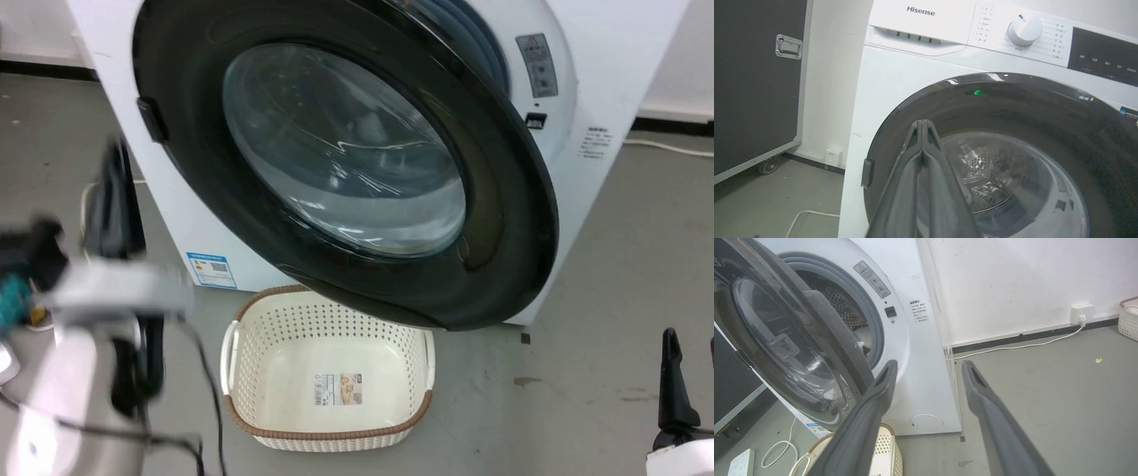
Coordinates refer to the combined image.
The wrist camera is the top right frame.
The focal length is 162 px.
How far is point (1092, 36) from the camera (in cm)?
29.7
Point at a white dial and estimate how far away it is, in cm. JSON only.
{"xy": [1025, 30], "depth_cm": 28.5}
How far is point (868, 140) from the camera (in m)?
0.358
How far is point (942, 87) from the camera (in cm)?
27.7
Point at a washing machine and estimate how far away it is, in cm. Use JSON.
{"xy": [886, 82], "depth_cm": 33.7}
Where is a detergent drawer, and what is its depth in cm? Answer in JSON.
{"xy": [915, 36], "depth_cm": 32.2}
